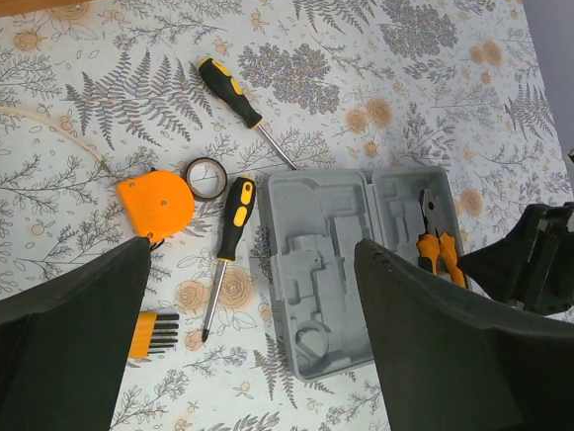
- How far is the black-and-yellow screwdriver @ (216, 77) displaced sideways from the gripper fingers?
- 3.9 cm to the left
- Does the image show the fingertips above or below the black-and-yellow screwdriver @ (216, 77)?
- below
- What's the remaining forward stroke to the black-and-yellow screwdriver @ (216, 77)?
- 25.4 cm
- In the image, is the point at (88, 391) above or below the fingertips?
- below
